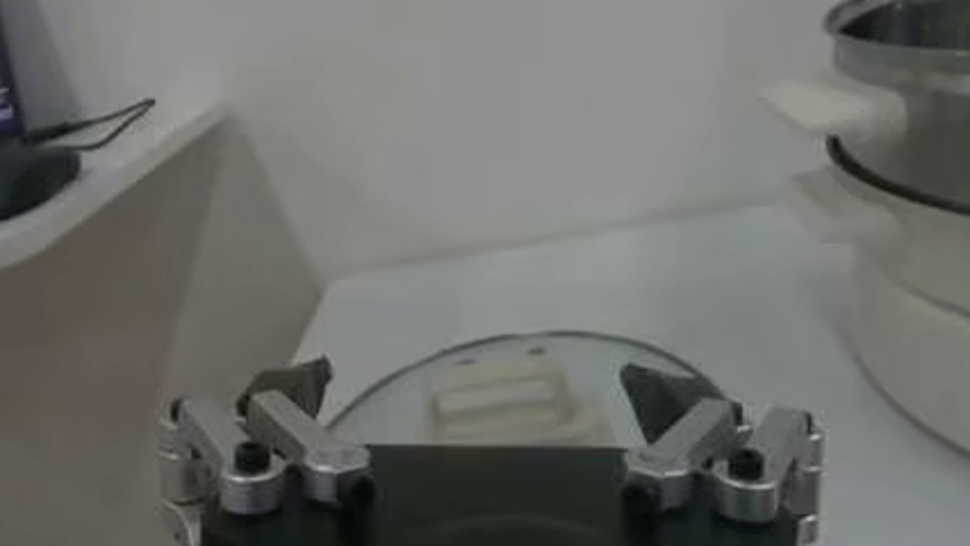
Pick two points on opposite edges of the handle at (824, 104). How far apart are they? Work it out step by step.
True size ≈ 7.6 cm
Endpoints: (761, 93), (904, 118)
Size in the image = √((904 − 761)² + (118 − 93)²) = 145 px
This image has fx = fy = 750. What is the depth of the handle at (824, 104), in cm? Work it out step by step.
Depth = focal length × true size / size in the image = 750 × 7.6 / 145 = 39.3 cm
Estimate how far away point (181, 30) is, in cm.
73.5
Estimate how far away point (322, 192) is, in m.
0.776
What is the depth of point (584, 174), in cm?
74.2
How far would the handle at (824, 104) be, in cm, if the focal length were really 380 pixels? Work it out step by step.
Depth = focal length × true size / size in the image = 380 × 7.6 / 145 = 19.9 cm
